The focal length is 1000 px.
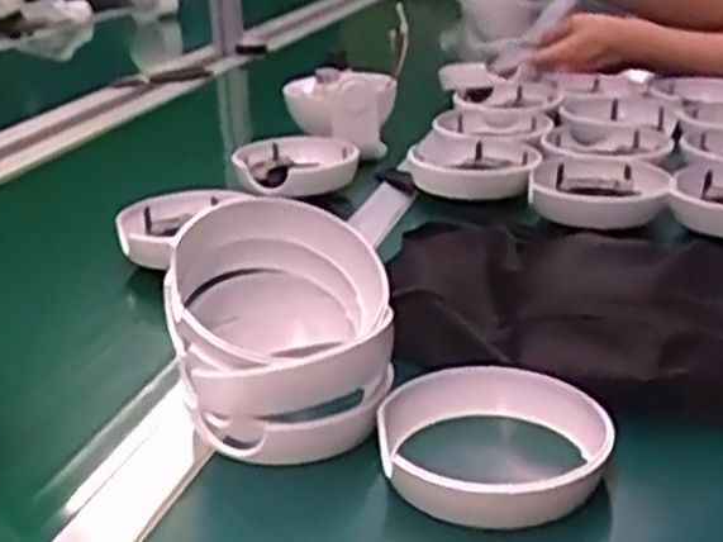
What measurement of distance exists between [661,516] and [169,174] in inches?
39.84

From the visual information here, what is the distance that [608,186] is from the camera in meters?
0.872

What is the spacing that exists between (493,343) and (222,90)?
1.283 metres

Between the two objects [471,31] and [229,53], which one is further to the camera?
[229,53]

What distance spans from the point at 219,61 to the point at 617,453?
1.377 meters

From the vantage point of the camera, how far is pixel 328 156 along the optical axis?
969mm

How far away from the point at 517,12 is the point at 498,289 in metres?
0.913

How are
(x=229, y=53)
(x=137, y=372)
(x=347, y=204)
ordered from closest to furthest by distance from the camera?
1. (x=137, y=372)
2. (x=347, y=204)
3. (x=229, y=53)

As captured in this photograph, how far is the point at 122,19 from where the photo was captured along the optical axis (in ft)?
7.218

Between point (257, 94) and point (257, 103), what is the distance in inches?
0.64

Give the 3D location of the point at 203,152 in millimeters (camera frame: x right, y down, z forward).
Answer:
(-225, -168, 1413)

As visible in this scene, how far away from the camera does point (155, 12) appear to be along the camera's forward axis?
7.448 feet

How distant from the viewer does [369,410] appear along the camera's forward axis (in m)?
0.529

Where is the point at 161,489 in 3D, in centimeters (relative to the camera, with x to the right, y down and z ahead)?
(-10.5, 11.4, 52.1)

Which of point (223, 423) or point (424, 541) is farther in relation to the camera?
point (223, 423)

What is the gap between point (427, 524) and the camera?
1.578ft

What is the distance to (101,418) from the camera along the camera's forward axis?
0.606m

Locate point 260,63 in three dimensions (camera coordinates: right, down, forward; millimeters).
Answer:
(-179, -366, 1761)

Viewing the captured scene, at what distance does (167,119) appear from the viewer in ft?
4.544

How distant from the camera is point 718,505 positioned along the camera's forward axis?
493mm

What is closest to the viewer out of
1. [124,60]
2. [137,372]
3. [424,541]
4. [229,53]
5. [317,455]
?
[424,541]

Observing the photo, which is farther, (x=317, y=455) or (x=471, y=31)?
(x=471, y=31)

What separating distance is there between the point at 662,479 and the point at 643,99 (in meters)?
0.714
